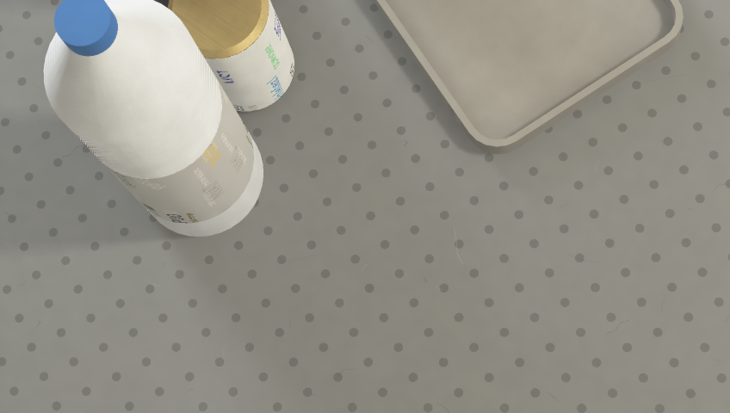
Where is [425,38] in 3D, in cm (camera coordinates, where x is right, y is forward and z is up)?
(4.3, 116.5, 11.8)

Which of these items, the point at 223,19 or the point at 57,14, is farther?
the point at 223,19

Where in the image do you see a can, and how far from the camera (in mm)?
(241,47), 1053 mm

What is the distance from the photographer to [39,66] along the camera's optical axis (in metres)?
1.19

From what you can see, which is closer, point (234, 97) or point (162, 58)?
point (162, 58)

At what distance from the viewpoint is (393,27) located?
1.16 metres

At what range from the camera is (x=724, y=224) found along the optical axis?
3.653 feet

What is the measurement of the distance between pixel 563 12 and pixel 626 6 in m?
0.04

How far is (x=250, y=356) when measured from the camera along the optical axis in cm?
112.5

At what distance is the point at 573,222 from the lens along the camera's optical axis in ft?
3.69

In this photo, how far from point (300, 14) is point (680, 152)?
0.933 ft

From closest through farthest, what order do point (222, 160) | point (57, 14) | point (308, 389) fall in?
point (57, 14) → point (222, 160) → point (308, 389)

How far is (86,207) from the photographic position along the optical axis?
1164 mm

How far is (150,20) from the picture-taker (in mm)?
912

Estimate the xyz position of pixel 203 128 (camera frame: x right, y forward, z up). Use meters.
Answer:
(-0.095, 0.977, 0.046)

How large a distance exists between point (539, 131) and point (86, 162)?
319 millimetres

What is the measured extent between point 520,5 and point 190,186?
0.28m

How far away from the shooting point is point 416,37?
116.6 centimetres
